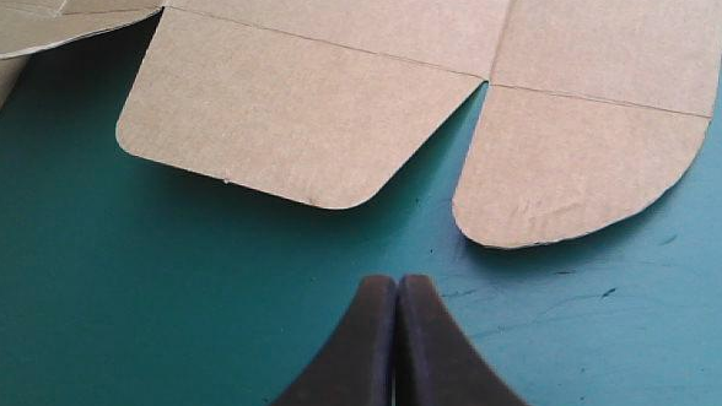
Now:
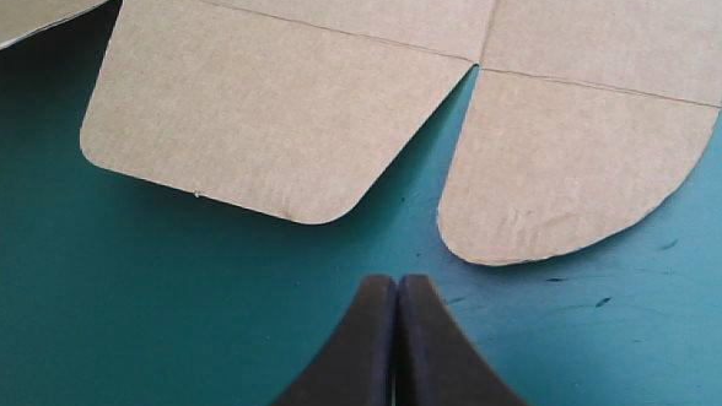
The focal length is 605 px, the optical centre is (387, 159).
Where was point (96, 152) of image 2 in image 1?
[131, 143]
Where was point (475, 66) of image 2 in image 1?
[485, 83]
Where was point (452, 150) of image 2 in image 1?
[464, 154]
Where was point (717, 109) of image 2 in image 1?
[708, 119]
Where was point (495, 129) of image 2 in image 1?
[504, 135]
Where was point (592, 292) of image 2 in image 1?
[598, 282]
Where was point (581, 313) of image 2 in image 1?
[588, 302]
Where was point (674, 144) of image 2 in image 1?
[670, 148]
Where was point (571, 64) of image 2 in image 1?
[573, 80]
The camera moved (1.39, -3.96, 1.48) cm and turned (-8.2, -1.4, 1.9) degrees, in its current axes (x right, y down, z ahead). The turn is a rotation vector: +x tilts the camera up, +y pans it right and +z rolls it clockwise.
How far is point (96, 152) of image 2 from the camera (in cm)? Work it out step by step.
Same point in image 1: (131, 143)
Lens distortion: small
Corrected for the turn = (131, 143) rotated by (8.2, 1.4, -1.9) degrees = (143, 64)
Shift in y = 64 − 152 = -88 px
Pixels from centre = 64 − 159 = -95 px
Depth = (focal length × move down − pixels from centre × move ahead) / shift = (605 × (-3.96) − (-95) × 1.48) / (-88) = (-2395.8 − (-140.6)) / (-88) = -2255.2 / (-88) = 25.6 cm
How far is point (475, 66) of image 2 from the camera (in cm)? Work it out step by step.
Same point in image 1: (485, 83)
Lens distortion: small
Corrected for the turn = (485, 83) rotated by (8.2, 1.4, -1.9) degrees = (499, -11)
Shift in y = -11 − 66 = -77 px
Pixels from centre = -11 − 159 = -170 px
Depth = (focal length × move down − pixels from centre × move ahead) / shift = (605 × (-3.96) − (-170) × 1.48) / (-77) = (-2395.8 − (-251.6)) / (-77) = -2144.2 / (-77) = 27.8 cm
